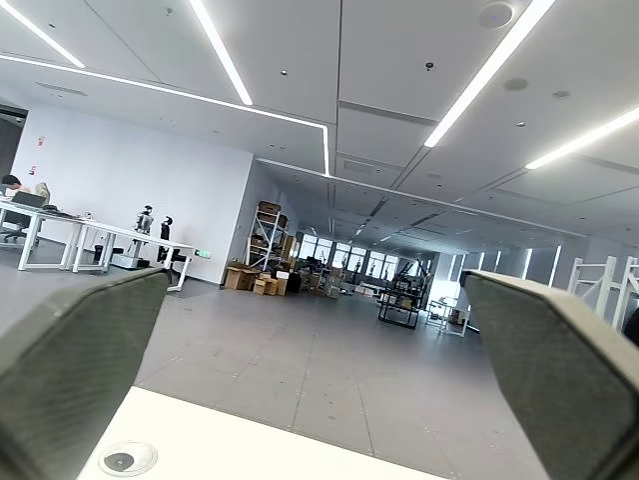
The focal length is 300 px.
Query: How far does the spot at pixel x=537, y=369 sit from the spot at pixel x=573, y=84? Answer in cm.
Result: 289.6 cm
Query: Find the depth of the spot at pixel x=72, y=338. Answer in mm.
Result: 55 mm
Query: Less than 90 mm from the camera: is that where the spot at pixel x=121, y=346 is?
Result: yes
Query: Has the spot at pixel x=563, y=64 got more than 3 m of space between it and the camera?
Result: no
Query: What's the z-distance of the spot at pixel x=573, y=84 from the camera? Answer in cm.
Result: 206.4 cm
